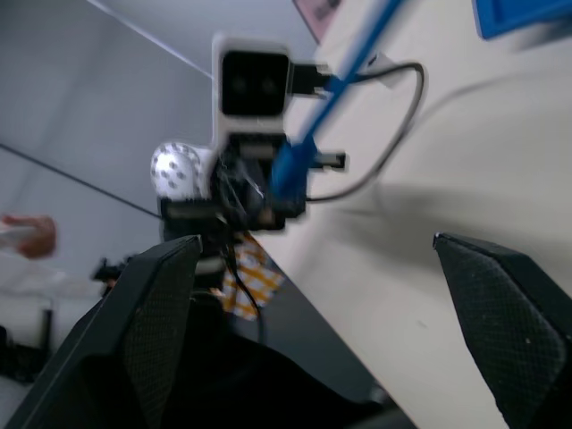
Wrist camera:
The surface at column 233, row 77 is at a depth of 212 millimetres.
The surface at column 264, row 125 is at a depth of 228 millimetres.
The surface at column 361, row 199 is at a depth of 337 millimetres.
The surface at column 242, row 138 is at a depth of 224 millimetres.
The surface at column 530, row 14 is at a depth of 209 millimetres.
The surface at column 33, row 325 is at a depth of 291 millimetres.
